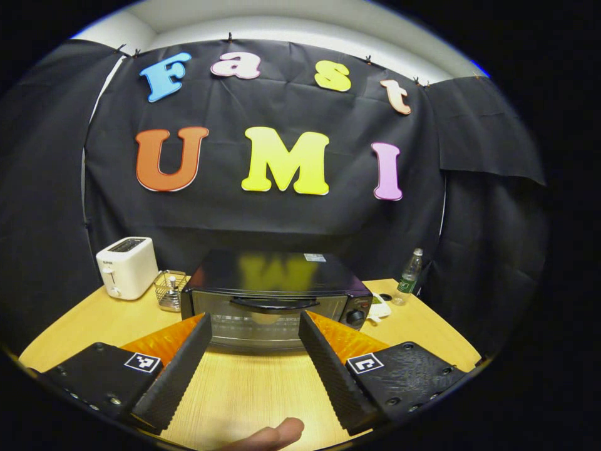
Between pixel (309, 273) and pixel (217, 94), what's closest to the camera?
Pixel (309, 273) is closer.
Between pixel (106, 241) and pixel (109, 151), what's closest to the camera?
Pixel (109, 151) is closer.
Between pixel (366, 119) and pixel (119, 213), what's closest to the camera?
Pixel (119, 213) is closer.
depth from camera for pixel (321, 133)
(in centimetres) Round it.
Roughly 68 cm from the viewpoint.
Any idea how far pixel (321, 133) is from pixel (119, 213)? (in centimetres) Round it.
It's about 85 cm.
